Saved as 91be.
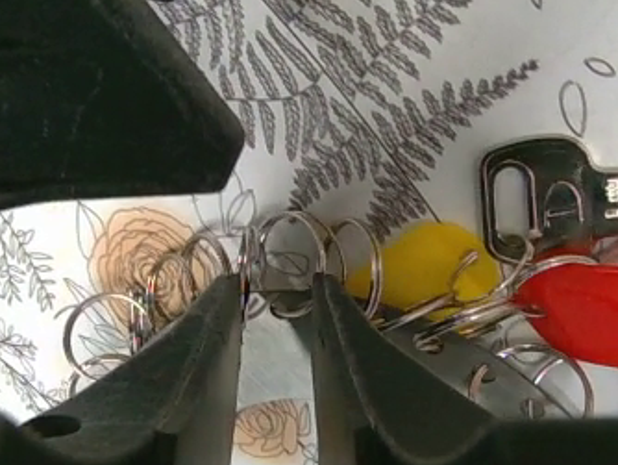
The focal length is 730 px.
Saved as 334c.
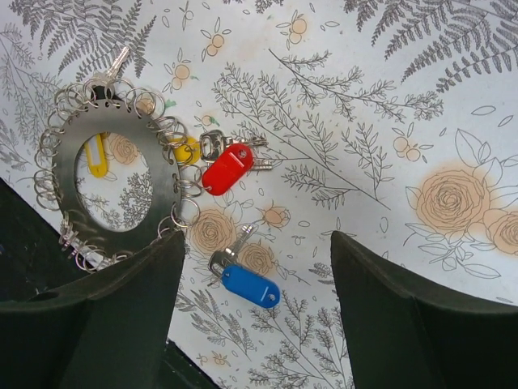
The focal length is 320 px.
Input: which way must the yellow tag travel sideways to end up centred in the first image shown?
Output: left
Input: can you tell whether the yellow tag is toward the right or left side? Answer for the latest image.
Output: left
